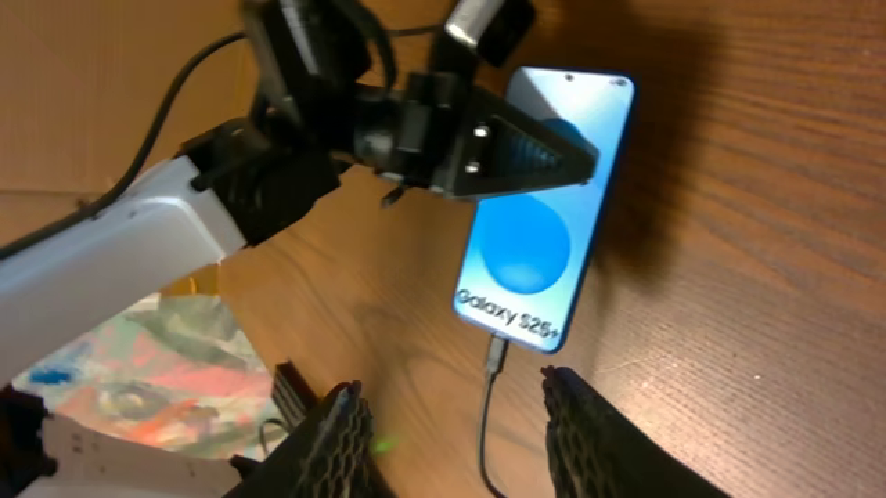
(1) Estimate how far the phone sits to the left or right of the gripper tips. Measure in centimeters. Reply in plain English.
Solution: The lateral shift required before the jaws line up with the phone is 5.0 centimetres to the right.
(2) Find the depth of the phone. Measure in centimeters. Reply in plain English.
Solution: The phone lies at roughly 25.7 centimetres from the camera.
